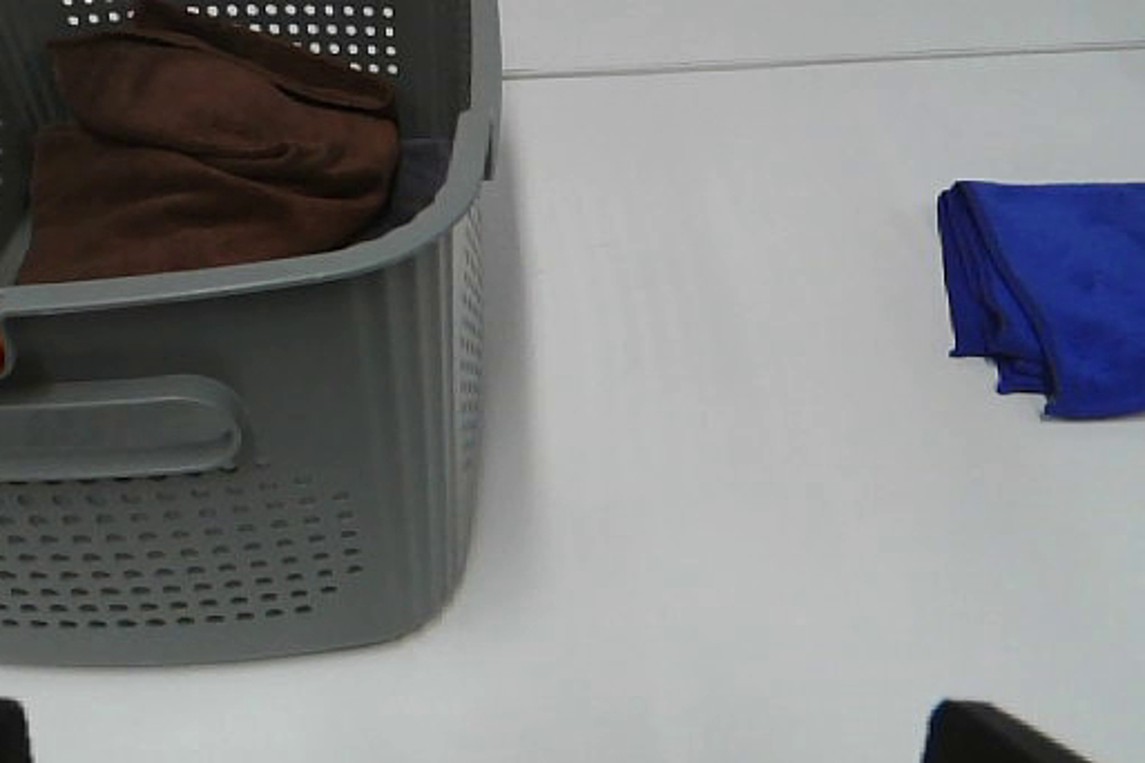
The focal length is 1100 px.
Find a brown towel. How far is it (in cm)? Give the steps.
Pixel: (206, 143)
Edges: (33, 148), (393, 115)
Apparent size = sqrt((393 - 33)**2 + (148 - 115)**2) = 362 px
Physical size ~ 18.3 cm
Depth = focal length * physical size / apparent size = 1100 * 18.3 / 362 = 55.6 cm
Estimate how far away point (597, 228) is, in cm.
56.7
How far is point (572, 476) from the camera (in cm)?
46.3
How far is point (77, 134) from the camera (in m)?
0.557
